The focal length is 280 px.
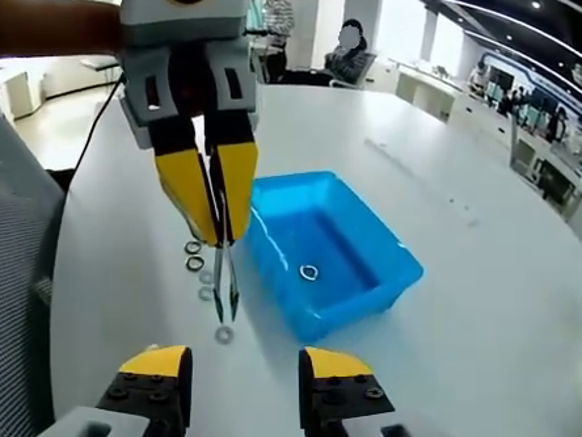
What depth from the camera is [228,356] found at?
0.190m

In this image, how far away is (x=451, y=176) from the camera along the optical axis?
535 millimetres

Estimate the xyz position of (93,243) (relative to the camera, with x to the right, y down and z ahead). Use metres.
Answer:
(-0.210, 0.026, 0.242)

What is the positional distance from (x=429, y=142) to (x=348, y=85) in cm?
171.8

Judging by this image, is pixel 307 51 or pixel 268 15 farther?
pixel 307 51

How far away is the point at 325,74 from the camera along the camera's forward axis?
2.197 m

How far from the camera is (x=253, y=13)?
5.200 feet

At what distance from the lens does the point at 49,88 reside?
104.35 inches

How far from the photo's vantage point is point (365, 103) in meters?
0.871

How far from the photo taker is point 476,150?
78.7 cm

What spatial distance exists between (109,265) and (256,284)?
0.147 m

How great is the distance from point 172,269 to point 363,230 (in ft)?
0.647

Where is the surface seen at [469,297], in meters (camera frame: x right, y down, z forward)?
(0.223, 0.092, 0.278)

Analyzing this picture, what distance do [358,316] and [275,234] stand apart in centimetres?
12.8

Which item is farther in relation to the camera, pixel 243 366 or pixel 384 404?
pixel 243 366

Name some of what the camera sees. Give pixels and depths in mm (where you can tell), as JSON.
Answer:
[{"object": "lone washer", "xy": [222, 335], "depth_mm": 202}, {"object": "container", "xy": [376, 252], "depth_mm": 271}, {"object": "tweezers", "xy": [233, 295]}]

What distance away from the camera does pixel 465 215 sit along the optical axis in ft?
1.382

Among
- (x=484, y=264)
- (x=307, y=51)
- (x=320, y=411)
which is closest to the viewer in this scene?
(x=320, y=411)
